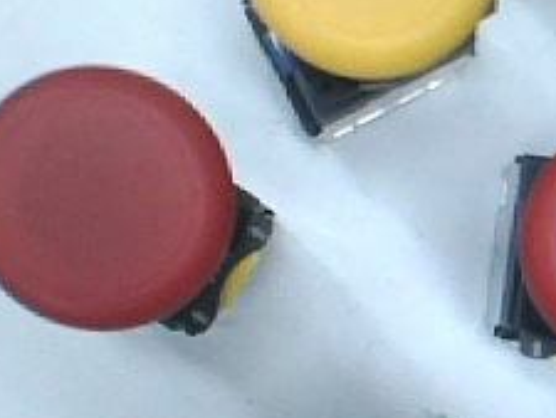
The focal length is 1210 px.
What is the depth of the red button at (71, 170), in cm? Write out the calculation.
Real size ≈ 3.8 cm
Endpoints: (3, 102), (194, 293)
Size in the image = √((194 − 3)² + (293 − 102)²) = 270 px
Distance from the camera = focal length × real size ÷ size in the image = 1210 × 3.8 ÷ 270 = 17.0 cm
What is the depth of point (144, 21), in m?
0.250
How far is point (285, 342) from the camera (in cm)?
25.6
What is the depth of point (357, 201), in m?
0.256
